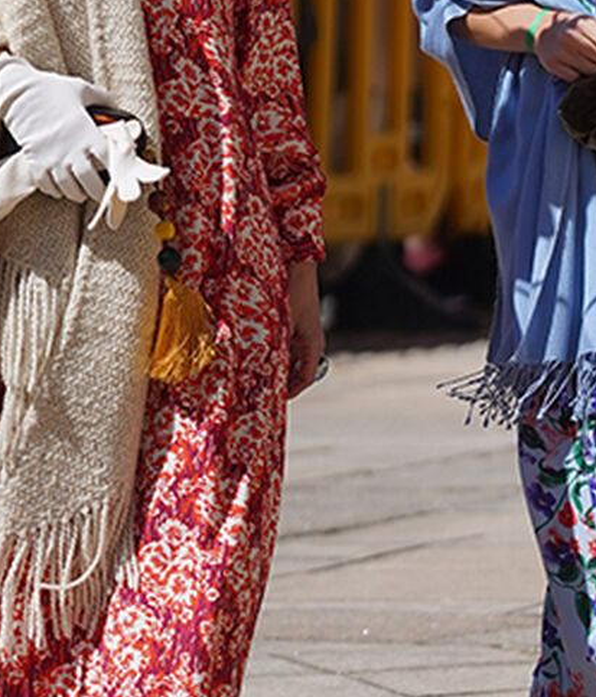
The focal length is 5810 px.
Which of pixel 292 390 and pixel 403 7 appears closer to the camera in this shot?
pixel 292 390

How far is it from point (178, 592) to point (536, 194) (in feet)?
3.19

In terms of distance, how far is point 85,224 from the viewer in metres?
6.69

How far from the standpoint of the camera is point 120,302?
6.66 metres

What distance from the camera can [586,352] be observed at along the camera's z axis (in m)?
7.26

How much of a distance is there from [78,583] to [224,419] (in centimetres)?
26

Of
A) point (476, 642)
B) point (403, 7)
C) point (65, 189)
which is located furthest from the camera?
point (403, 7)

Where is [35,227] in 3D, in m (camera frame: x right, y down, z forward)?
(-0.30, -0.14, 6.72)

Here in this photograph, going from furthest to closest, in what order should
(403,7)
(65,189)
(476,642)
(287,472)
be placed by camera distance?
(403,7)
(287,472)
(476,642)
(65,189)

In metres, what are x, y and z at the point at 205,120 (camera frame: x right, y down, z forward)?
(-0.11, -0.27, 6.82)

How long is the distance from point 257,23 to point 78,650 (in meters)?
0.82

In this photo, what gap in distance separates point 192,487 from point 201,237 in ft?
1.02

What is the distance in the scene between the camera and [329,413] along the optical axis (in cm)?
1377

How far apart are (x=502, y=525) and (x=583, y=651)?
425 centimetres

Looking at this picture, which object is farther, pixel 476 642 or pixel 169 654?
pixel 476 642

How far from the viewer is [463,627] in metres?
10.0

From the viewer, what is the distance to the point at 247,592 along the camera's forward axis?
6.75 m

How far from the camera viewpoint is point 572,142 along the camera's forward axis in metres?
7.33

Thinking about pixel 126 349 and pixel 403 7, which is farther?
pixel 403 7

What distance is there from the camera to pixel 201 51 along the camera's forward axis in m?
6.84

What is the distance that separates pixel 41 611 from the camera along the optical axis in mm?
6648

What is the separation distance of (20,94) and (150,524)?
52 cm

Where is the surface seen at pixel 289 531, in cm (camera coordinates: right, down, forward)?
(-2, 36, 1145)
